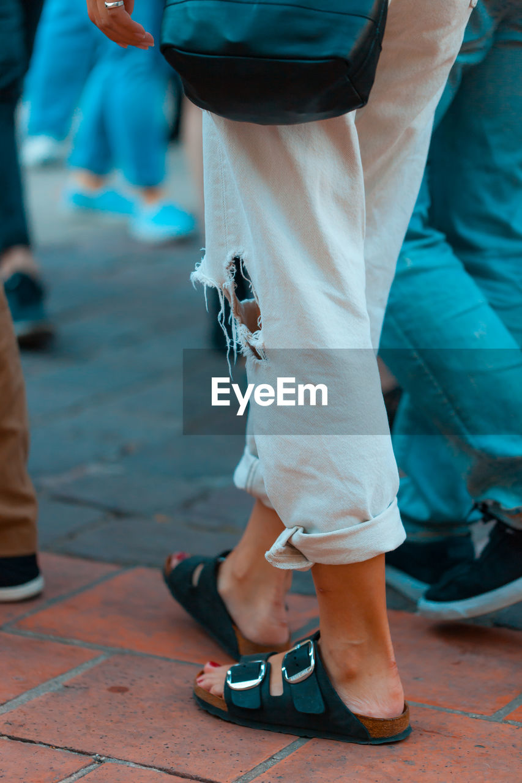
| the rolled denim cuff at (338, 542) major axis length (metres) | 0.135 |
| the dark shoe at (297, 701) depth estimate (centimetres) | 152.6 |
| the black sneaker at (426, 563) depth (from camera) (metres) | 1.912 |
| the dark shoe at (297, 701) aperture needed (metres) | 0.106 |
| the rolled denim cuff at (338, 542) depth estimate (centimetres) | 144.3 |
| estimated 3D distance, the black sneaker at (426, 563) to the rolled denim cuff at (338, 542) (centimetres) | 49.3 |
